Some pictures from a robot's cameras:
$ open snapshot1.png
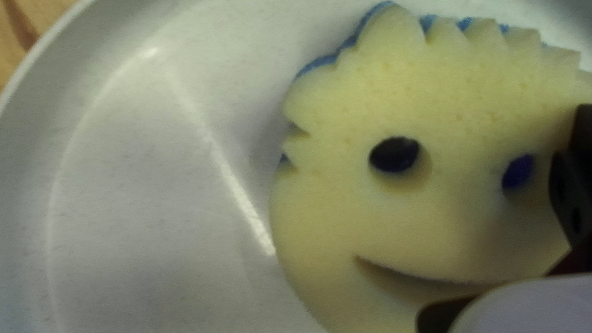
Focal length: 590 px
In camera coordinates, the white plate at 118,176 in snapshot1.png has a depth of twenty centimetres.
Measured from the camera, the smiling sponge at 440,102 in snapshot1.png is fifteen centimetres away.
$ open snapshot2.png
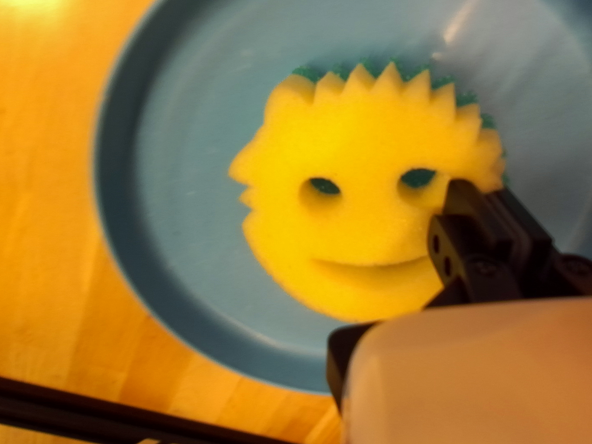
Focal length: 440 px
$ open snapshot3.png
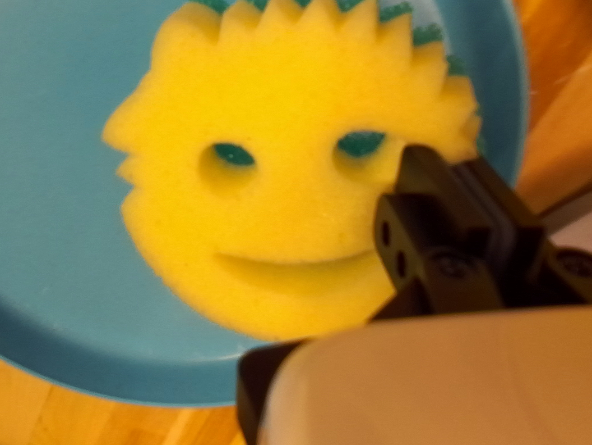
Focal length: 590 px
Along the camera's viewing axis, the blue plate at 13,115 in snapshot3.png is twenty-two centimetres out.
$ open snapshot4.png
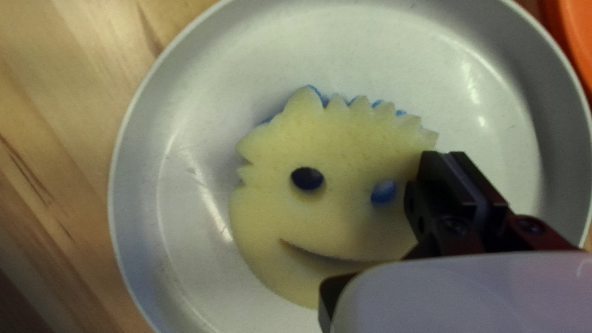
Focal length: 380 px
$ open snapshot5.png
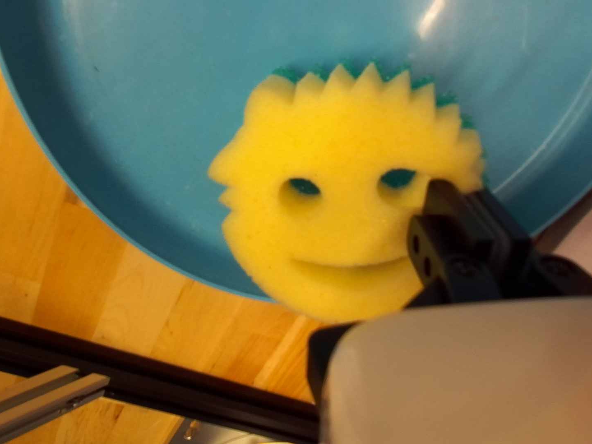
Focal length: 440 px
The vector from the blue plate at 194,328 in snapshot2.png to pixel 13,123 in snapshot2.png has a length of thirteen centimetres.
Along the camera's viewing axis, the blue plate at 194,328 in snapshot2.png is twenty-four centimetres out.
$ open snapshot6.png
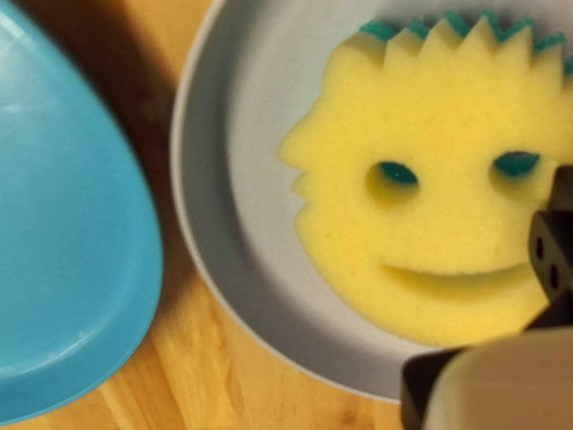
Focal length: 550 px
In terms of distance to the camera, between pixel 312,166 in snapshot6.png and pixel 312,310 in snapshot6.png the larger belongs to pixel 312,310 in snapshot6.png.
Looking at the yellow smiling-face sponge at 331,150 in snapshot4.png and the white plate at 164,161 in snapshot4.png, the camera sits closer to the yellow smiling-face sponge.
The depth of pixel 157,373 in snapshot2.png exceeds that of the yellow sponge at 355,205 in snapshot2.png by thirteen centimetres.
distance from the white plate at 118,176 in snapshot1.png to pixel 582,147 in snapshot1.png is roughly fourteen centimetres
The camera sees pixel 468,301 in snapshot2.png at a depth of ten centimetres.
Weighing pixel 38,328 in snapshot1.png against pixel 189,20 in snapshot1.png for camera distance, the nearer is pixel 189,20 in snapshot1.png.
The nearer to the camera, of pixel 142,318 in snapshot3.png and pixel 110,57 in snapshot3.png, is pixel 110,57 in snapshot3.png.
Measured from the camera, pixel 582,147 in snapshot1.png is fourteen centimetres away.
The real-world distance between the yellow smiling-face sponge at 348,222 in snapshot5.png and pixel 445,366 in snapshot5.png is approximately nine centimetres.
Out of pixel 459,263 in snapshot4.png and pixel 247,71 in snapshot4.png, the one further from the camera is pixel 247,71 in snapshot4.png.
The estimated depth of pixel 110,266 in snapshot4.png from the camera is twenty-one centimetres.
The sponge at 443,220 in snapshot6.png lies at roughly sixteen centimetres from the camera.
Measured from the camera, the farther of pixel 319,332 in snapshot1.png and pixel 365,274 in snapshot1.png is pixel 319,332 in snapshot1.png.
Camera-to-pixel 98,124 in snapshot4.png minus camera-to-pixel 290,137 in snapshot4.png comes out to three centimetres.
